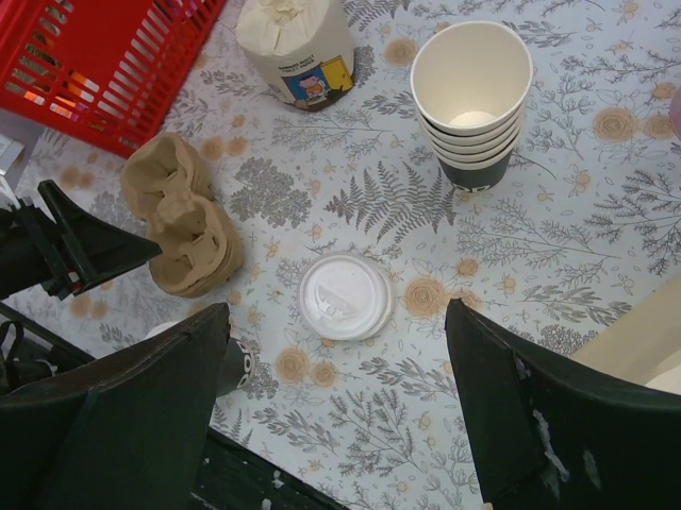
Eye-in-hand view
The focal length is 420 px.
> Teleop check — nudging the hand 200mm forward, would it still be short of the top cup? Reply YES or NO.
YES
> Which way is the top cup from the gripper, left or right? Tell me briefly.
For the top cup, it's right.
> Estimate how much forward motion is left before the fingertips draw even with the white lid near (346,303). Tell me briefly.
169mm.
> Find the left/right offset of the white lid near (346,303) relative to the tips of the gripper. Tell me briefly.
6mm right, approximately.
